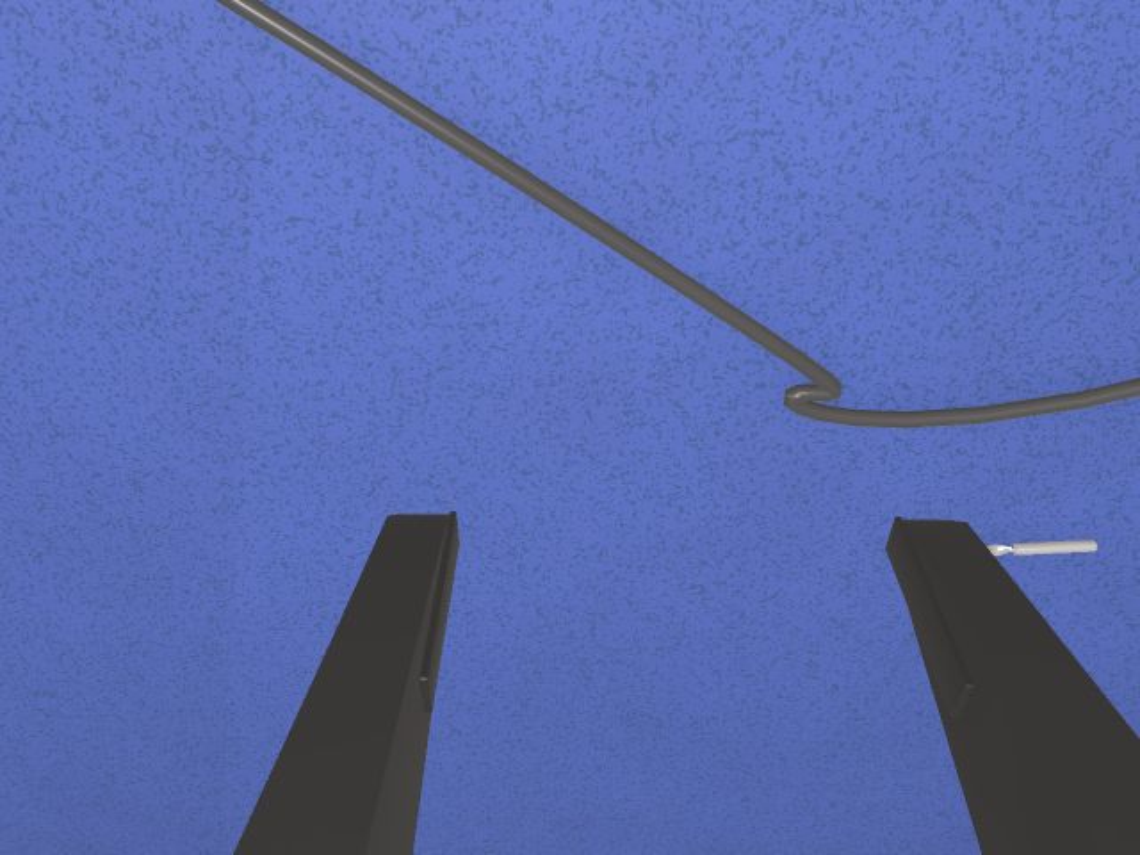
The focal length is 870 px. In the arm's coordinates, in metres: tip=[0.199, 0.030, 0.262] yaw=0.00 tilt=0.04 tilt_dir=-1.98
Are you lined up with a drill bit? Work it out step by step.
Drill bit: pixel (1044, 547)
Spot straight below the gripper: (628, 45)
Gap right in the image ≈ 0.167 m
Gap up in the image ≈ -0.182 m
Image right, in the arm's axes = (cos(yaw), sin(yaw)) = (cos(0.00), sin(0.00)) = (1.000, 0.000)
Image up, in the arm's axes = (-sin(yaw), cos(yaw)) = (0.000, 1.000)
Move = gap right × image right + gap up × image up = 0.167 × (1.000, 0.000) + (-0.182) × (0.000, 1.000) = (0.167, -0.182) m
Goal = tip + move = (0.199, 0.030) + (0.167, -0.182) = (0.366, -0.152) m
Distance to move = √(0.167² + (-0.182)²) = 0.247 m
Lined up (within 0.02 m)? 0.247 ≥ 0.02, so no
